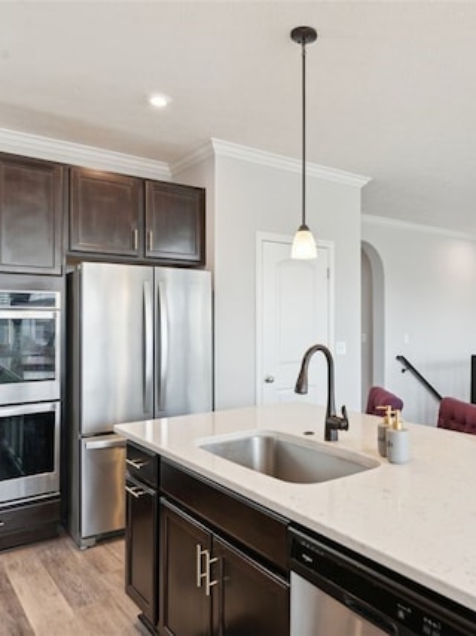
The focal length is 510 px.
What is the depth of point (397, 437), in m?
1.825
